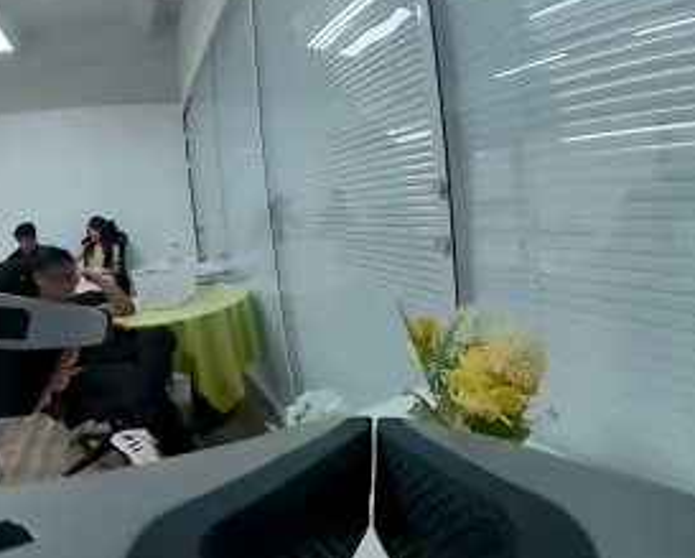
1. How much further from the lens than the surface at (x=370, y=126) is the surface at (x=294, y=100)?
371 mm.
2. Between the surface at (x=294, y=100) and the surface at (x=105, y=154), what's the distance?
3617 mm.
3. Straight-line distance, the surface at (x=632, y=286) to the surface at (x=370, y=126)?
667 mm.
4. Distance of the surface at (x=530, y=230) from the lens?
560 mm.
